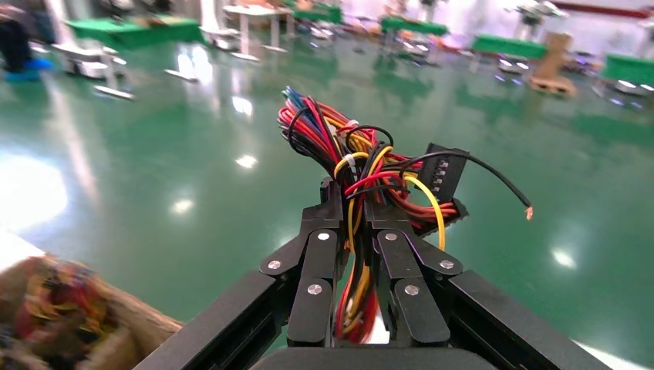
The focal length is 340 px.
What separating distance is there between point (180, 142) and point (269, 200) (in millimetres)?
1021

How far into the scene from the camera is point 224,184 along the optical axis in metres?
2.172

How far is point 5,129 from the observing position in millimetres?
2595

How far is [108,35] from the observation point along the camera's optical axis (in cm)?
288.4

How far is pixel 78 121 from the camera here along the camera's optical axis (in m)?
2.780

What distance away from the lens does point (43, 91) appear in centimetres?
326.7

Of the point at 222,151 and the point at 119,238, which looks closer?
the point at 119,238

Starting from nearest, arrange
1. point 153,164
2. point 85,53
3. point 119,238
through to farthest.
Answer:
point 119,238
point 153,164
point 85,53

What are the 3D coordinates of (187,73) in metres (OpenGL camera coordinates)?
(-1.689, 1.368, -3.973)

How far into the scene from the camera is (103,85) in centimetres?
350.6

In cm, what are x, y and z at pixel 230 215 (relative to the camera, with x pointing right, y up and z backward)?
(-56.5, -15.4, -193.4)

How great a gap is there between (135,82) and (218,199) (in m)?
2.436

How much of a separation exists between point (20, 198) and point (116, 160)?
22.00 inches

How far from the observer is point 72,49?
3.402m

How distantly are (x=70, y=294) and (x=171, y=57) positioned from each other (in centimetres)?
485.6

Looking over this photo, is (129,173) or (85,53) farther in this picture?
(85,53)

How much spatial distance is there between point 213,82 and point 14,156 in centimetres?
197.1

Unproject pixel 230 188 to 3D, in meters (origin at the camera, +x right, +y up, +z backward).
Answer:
(-0.627, 0.002, -2.146)

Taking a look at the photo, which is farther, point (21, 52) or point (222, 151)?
point (21, 52)

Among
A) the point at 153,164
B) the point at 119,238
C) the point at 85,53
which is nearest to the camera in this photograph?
the point at 119,238

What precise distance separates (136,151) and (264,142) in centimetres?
92.8

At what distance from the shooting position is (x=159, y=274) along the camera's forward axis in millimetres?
1566

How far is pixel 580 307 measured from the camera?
1566mm
